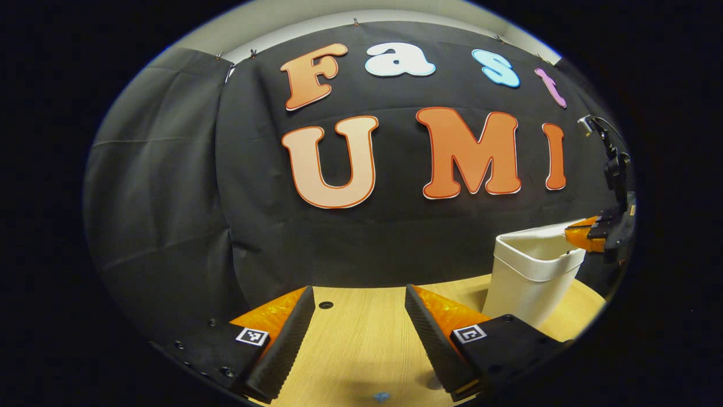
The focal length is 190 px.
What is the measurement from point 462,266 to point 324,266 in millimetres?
491

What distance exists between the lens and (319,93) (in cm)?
51.9

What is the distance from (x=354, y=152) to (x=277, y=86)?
474 mm

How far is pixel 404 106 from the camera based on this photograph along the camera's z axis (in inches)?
18.67

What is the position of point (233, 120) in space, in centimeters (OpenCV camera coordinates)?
(-50.1, -38.0, 53.6)

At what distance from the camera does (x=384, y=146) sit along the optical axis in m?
0.51

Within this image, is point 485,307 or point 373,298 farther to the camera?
point 373,298

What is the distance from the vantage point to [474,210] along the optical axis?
500 millimetres

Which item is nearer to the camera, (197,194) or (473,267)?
(197,194)

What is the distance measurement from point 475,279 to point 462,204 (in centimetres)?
33.2

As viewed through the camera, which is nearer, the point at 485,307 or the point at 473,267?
the point at 485,307

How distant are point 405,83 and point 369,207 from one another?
465mm

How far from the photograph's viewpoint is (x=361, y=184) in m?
0.54

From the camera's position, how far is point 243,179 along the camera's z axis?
1.860 ft

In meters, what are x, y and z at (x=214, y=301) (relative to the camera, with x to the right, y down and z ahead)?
(-0.517, 0.387, 0.403)

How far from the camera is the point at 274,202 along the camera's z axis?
0.61 metres

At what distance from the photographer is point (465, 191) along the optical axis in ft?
1.62

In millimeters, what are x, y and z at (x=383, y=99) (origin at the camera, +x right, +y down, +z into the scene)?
(68, -360, 482)

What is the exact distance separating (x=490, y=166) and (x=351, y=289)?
0.67m

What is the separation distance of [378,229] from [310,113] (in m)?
0.48

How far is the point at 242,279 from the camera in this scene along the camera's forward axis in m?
0.55
